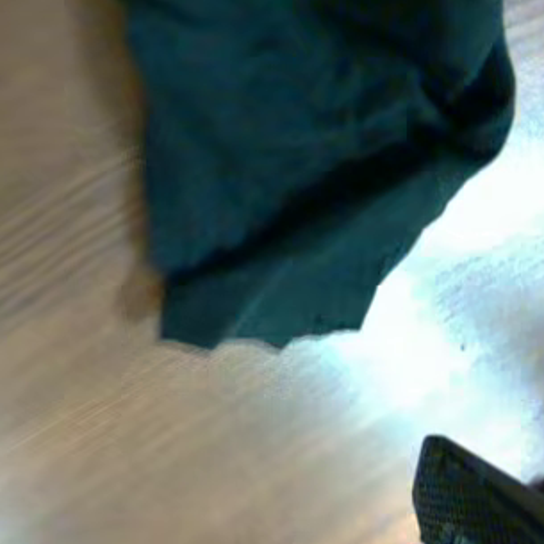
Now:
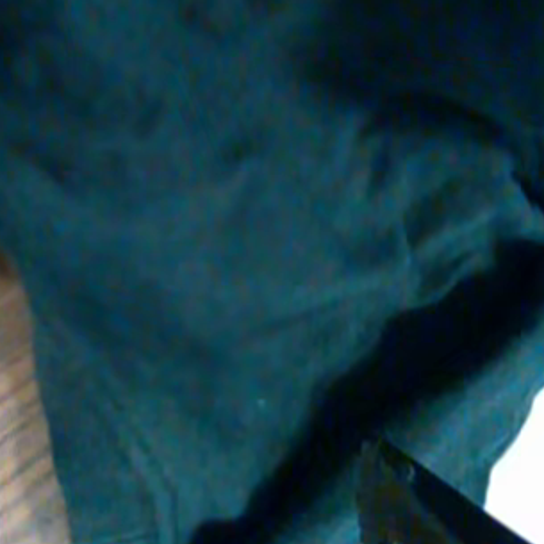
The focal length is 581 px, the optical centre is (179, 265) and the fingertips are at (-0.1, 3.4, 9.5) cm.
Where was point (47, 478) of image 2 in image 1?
[139, 212]
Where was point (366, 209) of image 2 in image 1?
[330, 91]
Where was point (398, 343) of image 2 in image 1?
[339, 175]
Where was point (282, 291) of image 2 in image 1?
[275, 132]
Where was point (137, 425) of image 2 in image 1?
[189, 191]
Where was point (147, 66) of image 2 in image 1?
out of view
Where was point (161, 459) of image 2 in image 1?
[199, 207]
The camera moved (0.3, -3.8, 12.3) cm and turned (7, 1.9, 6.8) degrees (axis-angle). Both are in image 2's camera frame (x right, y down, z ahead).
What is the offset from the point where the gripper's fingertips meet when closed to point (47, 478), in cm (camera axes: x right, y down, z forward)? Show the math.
In image 1: (139, 212)
Lens distortion: small
Corrected for the turn = (139, 212) rotated by (-7, -1.9, -6.8) degrees = (118, 289)
Disparity in y = 289 − 478 = -189 px
Pixels from centre = 289 − 265 = 24 px
Depth = (focal length × move down − pixels from centre × move ahead) / disparity = (581 × (-3.8) − 24 × 12.3) / (-189) = (-2207.8 − 295.2) / (-189) = -2503 / (-189) = 13.2 cm
Right of the camera = (x − centre x) × depth / focal length = (47 − 179) × 13.2 / 581 = -3.0 cm
Down from the camera = (y − centre y) × depth / focal length = (478 − 265) × 13.2 / 581 = 4.8 cm
Offset = (right, down, depth) − fingertips = (-3.0, 4.8, 13.2) − (-0.1, 3.4, 9.5) = (-2.9, 1.4, 3.7) cm
Between the fingers? no
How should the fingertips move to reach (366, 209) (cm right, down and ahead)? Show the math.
In image 1: (330, 91)
Lens distortion: small
Corrected for the turn = (330, 91) rotated by (-7, -1.9, -6.8) degrees = (289, 152)
Disparity in x = 289 − 366 = -77 px
Pixels from centre = 289 − 179 = 110 px
Depth = (focal length × move right − pixels from centre × move ahead) / disparity = (581 × 0.3 − 110 × 12.3) / (-77) = (174.3 − 1353) / (-77) = -1178.7 / (-77) = 15.3 cm
Right of the camera = (x − centre x) × depth / focal length = (366 − 179) × 15.3 / 581 = 4.9 cm
Down from the camera = (y − centre y) × depth / focal length = (209 − 265) × 15.3 / 581 = -1.5 cm
Offset = (right, down, depth) − fingertips = (4.9, -1.5, 15.3) − (-0.1, 3.4, 9.5) = (5.0, -4.9, 5.8) cm
Between the fingers? no
